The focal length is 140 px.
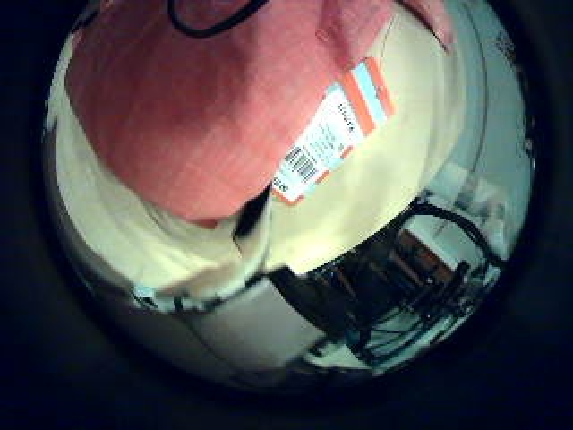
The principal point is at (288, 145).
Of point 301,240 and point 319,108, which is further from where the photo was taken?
point 301,240

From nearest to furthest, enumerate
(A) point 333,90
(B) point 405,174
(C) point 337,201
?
(A) point 333,90 → (C) point 337,201 → (B) point 405,174

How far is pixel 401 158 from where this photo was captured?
104 millimetres

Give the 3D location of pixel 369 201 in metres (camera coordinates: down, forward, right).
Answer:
(0.051, 0.105, 0.073)

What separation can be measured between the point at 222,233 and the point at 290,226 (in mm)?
43

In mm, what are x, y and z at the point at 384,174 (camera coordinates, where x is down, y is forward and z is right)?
(25, 99, 81)

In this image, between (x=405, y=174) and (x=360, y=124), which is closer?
(x=360, y=124)

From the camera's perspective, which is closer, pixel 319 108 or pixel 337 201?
pixel 319 108

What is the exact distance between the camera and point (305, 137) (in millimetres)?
64

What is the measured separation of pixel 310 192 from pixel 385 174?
76 mm

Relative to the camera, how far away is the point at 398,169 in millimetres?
107

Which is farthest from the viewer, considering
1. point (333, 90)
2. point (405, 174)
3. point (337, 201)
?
point (405, 174)

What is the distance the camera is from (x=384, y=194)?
0.111 metres

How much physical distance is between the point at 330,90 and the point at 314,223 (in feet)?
0.283

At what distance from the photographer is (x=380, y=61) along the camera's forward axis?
6.5 centimetres

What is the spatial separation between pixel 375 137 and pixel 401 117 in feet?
0.122

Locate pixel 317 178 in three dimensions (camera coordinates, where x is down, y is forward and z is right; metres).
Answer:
(0.019, 0.075, 0.017)

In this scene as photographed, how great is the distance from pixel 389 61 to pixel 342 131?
0.203 ft

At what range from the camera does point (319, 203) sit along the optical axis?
0.082m

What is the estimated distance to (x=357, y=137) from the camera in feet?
0.246

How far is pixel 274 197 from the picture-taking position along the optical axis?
0.228 feet

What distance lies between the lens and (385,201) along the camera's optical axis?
119 millimetres
